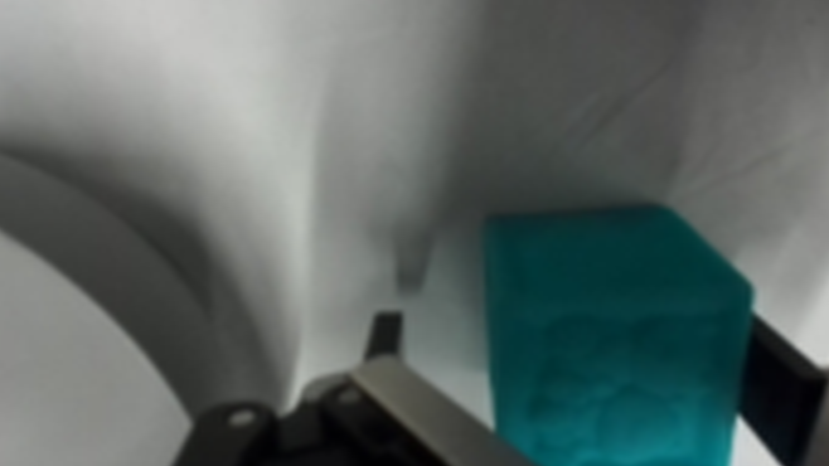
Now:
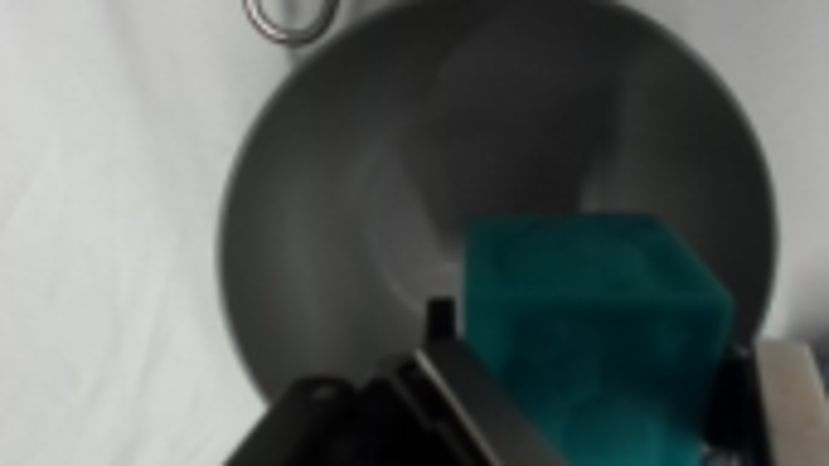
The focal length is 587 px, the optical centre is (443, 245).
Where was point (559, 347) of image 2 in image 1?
moved
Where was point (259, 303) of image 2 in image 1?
out of view
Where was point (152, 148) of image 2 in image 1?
out of view
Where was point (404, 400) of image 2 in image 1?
on the gripper
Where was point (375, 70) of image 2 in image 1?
out of view
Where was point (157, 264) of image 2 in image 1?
out of view
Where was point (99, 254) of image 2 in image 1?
out of view
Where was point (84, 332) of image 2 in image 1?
out of view
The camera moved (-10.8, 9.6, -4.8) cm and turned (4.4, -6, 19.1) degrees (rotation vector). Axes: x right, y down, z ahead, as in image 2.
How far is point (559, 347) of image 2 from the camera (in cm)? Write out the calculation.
In image 1: it moved, so can't triangulate
Depth by eye ~ 11.9 cm
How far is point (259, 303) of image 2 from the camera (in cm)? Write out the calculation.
In image 1: out of view, so can't triangulate
Depth by eye ~ 19.7 cm
